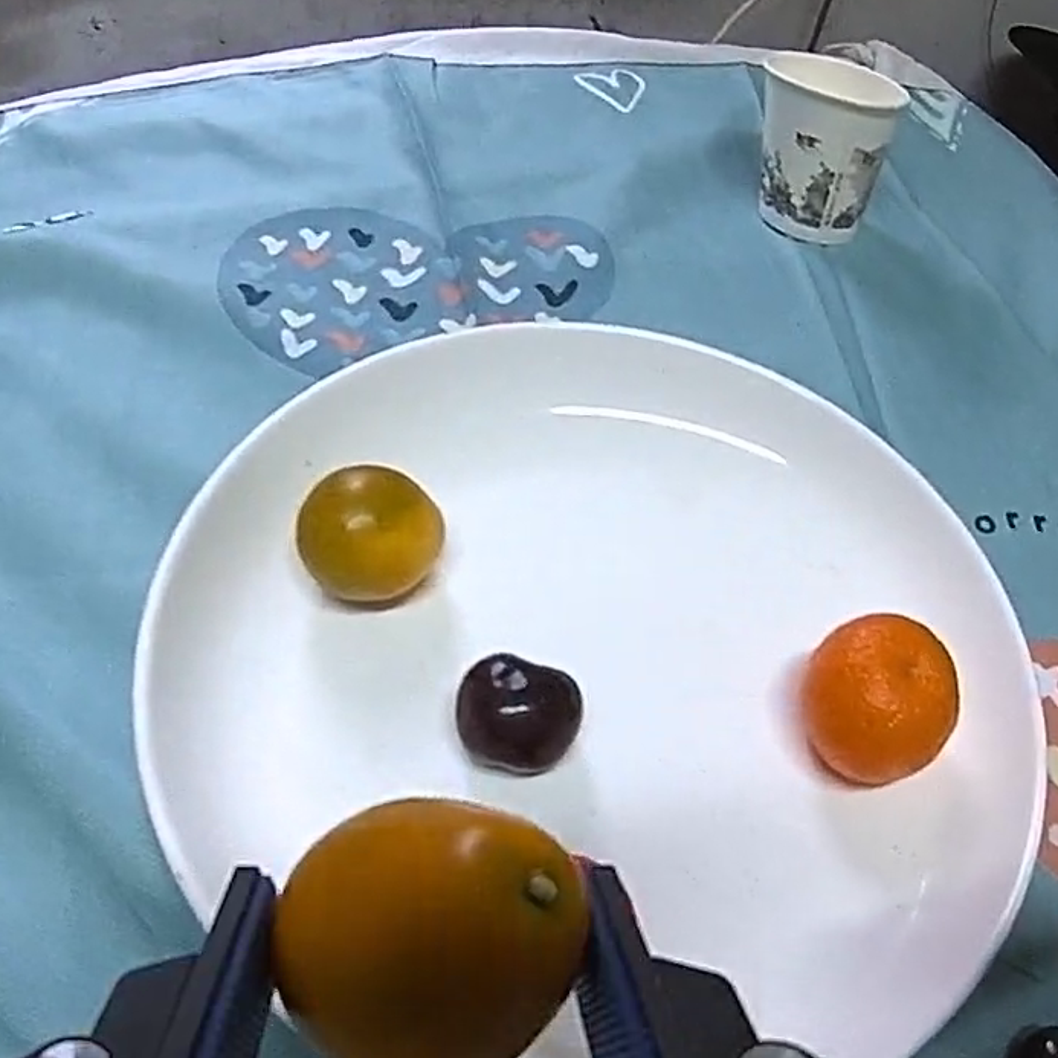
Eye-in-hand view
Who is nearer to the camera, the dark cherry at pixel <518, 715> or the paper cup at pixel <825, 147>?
The dark cherry
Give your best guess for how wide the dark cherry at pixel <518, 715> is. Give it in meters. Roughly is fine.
Approx. 0.03 m
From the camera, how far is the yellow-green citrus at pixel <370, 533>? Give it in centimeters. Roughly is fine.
Approx. 25 cm
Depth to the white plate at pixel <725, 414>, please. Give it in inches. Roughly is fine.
Approx. 12 in
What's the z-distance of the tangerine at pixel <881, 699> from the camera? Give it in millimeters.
Approx. 225 mm
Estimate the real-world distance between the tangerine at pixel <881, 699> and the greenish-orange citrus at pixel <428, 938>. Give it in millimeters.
Approx. 174 mm
